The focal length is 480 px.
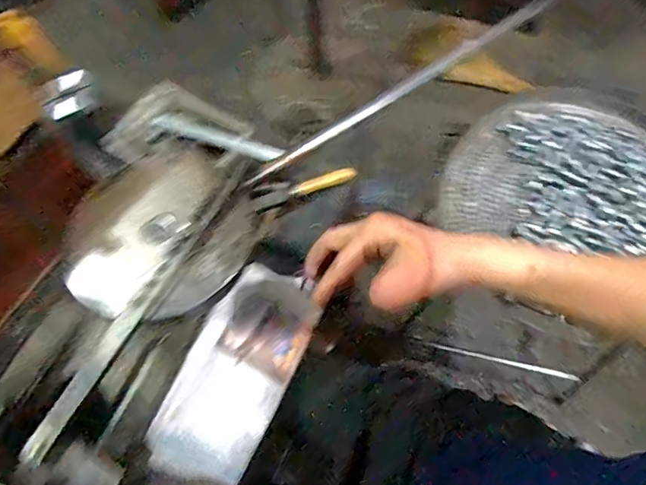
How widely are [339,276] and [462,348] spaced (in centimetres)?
25.7

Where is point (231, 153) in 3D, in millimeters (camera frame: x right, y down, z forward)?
(-121, -118, 640)

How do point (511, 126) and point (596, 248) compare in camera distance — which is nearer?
point (596, 248)

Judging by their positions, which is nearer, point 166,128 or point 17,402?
point 17,402

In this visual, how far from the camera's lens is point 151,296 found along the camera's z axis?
1.551 feet

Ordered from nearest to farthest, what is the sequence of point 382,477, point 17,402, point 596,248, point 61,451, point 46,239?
point 61,451 → point 17,402 → point 382,477 → point 46,239 → point 596,248

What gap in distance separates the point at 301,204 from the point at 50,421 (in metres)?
0.384

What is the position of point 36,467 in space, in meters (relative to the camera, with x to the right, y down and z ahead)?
(-0.231, 0.181, 0.393)

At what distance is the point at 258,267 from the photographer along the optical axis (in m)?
0.622

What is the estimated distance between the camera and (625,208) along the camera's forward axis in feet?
2.226

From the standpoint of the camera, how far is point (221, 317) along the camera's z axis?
0.562m

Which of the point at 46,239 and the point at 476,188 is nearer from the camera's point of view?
the point at 46,239

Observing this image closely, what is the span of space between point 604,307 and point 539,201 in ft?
1.288

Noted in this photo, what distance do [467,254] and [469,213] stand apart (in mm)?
384

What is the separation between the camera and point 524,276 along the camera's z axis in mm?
349

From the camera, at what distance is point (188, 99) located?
68.9 centimetres

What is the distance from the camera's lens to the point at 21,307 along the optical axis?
548mm

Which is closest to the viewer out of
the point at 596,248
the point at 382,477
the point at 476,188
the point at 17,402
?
the point at 17,402

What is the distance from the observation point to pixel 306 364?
0.623 m

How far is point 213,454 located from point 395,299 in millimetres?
327

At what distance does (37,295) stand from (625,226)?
0.759 meters

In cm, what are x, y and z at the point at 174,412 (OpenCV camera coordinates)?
(-16.1, 18.4, 52.4)

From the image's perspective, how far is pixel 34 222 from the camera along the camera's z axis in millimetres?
577
